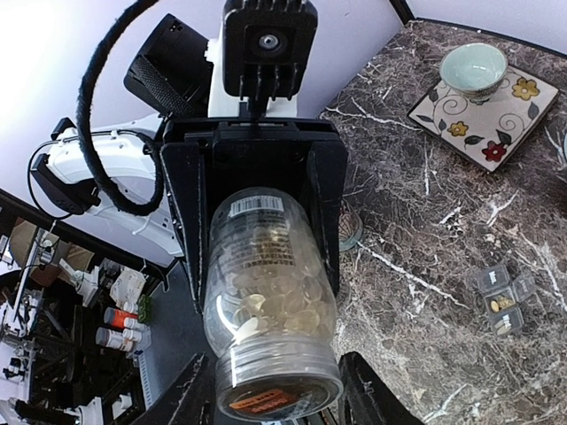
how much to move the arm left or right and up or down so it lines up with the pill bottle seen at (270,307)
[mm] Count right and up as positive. [-2, 22]
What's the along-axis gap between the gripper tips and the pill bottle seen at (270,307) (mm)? 7
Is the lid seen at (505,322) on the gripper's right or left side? right
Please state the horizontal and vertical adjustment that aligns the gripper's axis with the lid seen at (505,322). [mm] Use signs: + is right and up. [263, -140]
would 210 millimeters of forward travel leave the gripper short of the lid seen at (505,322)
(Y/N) N
